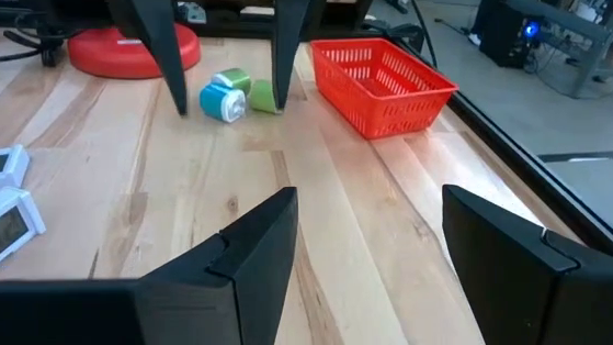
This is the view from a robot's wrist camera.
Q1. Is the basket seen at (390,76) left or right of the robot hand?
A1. That's right.

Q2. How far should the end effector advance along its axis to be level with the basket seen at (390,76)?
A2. The basket seen at (390,76) is 0.374 meters ahead.

